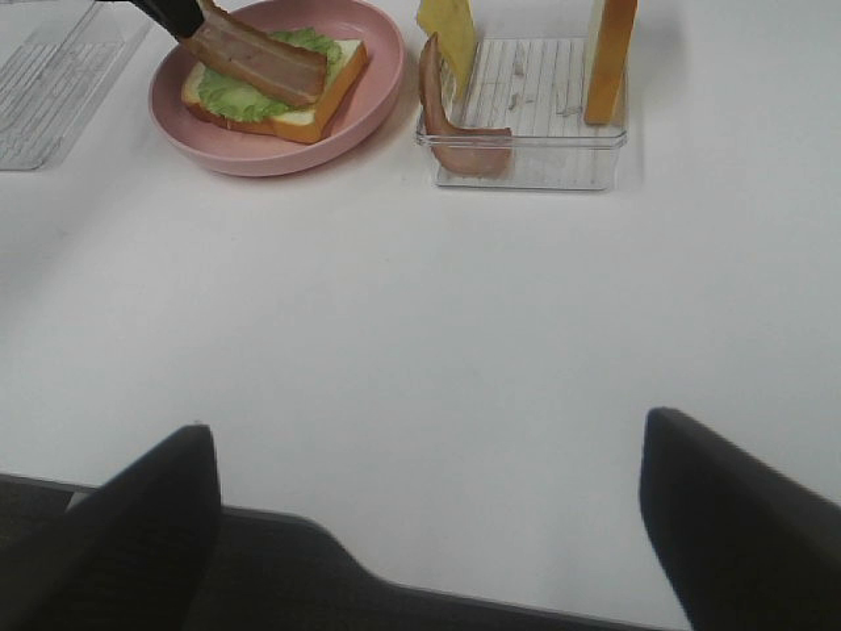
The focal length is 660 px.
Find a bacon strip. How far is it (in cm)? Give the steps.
Position in the image: (291, 72)
Endpoints: (199, 28), (322, 89)
Size in pixels = √((322 - 199)² + (89 - 28)²) = 137 px
Actual size ≈ 9.7 cm
Depth = focal length · actual size / size in pixels = 660 · 9.7 / 137 = 46.7 cm
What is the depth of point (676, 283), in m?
0.39
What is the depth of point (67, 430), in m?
0.39
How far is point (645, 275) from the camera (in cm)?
39.5
